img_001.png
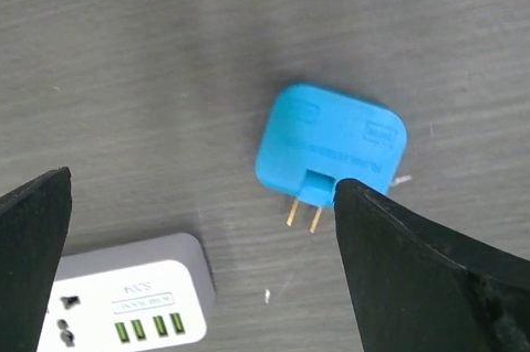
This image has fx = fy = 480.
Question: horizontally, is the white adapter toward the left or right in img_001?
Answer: left

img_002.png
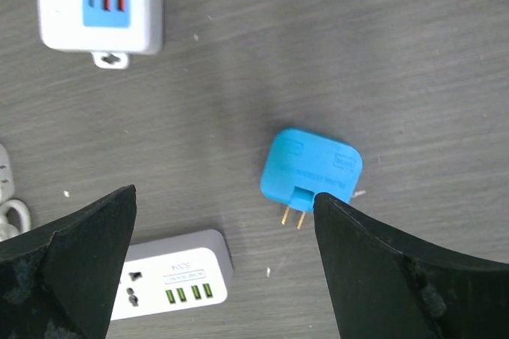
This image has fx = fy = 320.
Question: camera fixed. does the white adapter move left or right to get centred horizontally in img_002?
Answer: right

